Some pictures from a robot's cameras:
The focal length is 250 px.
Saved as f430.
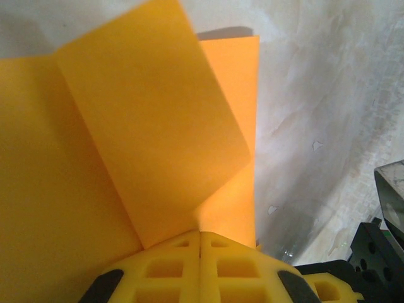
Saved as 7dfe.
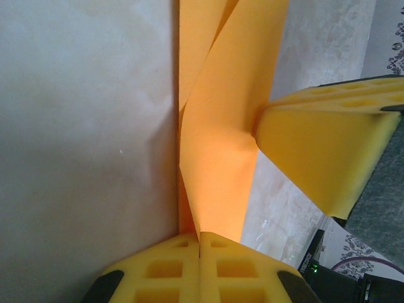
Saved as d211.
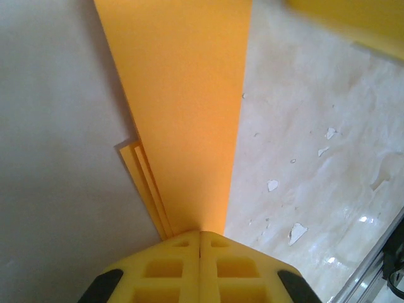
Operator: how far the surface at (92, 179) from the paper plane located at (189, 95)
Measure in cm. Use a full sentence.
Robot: As the crow flies, the surface at (92, 179) to the paper plane located at (189, 95) is 3.7 cm.
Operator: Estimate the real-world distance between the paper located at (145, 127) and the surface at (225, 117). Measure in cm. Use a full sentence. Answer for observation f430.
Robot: The surface at (225, 117) lies at a distance from the paper located at (145, 127) of about 3.2 cm.
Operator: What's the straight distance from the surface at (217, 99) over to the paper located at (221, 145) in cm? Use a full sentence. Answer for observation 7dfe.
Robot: The surface at (217, 99) and the paper located at (221, 145) are 1.8 cm apart.
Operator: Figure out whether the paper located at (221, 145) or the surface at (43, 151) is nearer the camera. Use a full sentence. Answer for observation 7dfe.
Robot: Of the surface at (43, 151) and the paper located at (221, 145), the one in front from the camera's view is the surface at (43, 151).
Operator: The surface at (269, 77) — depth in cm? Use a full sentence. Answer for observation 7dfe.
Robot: The camera depth at the surface at (269, 77) is 11.1 cm.
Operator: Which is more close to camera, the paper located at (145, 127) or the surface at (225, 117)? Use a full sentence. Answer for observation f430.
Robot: Comparing the paper located at (145, 127) with the surface at (225, 117), the nearer to the camera is the paper located at (145, 127).
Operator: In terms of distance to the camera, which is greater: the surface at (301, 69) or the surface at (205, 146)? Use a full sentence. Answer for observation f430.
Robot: Depth comparison of the surface at (301, 69) and the surface at (205, 146): the farther is the surface at (301, 69).
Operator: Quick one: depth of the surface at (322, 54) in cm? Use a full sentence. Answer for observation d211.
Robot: The surface at (322, 54) appears at a camera distance of 11.1 cm.
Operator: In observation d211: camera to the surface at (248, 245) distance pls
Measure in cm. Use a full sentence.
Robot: Seen from the camera, the surface at (248, 245) lies at a depth of 11.5 cm.
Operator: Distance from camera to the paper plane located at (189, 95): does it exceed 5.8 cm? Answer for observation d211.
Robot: yes
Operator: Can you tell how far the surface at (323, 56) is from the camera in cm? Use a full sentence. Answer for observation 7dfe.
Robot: The camera sees the surface at (323, 56) at a depth of 20.6 cm.
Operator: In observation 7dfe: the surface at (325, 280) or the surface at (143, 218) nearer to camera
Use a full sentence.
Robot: Between the surface at (325, 280) and the surface at (143, 218), the lens is nearest to the surface at (143, 218).
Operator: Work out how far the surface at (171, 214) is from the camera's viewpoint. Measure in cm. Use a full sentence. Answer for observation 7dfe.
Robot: The estimated depth of the surface at (171, 214) from the camera is 8.5 cm.
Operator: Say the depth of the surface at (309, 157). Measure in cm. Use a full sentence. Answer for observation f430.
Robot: The z-distance from the camera to the surface at (309, 157) is 15.0 cm.
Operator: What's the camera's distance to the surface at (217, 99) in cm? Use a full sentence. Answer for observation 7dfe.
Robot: The depth of the surface at (217, 99) is 8.7 cm.
